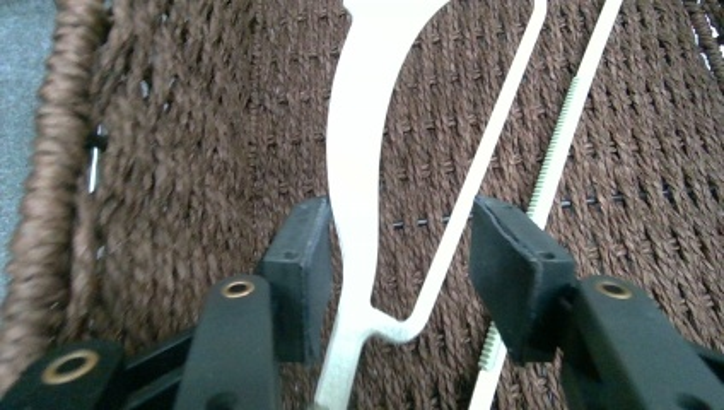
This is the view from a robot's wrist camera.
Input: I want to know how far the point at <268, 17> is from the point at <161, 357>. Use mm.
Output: 206 millimeters
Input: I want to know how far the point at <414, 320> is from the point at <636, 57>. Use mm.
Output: 186 millimeters
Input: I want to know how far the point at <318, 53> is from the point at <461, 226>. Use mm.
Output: 123 millimeters
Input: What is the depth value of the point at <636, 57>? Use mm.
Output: 201 millimeters
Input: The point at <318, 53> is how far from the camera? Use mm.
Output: 208 millimeters
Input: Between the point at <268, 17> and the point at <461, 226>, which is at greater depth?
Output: The point at <268, 17>
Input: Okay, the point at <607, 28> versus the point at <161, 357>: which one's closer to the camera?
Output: The point at <161, 357>
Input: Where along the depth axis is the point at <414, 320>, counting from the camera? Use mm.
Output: 167 millimeters
